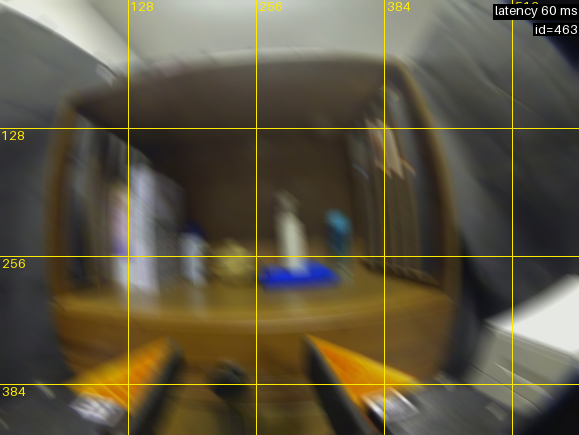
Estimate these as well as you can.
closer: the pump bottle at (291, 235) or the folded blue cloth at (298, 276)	folded blue cloth
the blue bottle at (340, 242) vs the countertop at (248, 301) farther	blue bottle
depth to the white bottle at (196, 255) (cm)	46.9
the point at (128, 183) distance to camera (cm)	44.4
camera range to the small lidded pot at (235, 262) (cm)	47.8
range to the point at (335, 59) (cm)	31.5
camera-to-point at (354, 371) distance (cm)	10.2
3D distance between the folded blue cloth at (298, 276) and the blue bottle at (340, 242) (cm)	13.5
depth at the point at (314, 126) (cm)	55.2
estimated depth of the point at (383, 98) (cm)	40.4
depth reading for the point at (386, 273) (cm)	47.2
